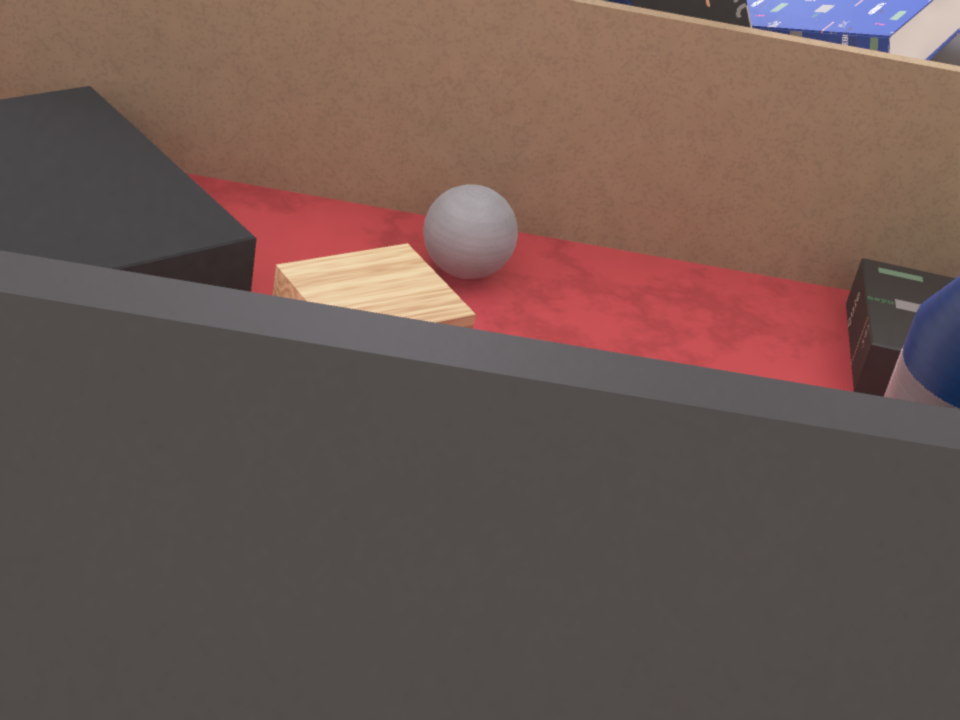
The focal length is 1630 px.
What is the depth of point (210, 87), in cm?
75.6
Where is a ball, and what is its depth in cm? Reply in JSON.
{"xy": [470, 231], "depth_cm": 71.6}
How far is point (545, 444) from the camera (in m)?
0.447
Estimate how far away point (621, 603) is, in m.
0.478
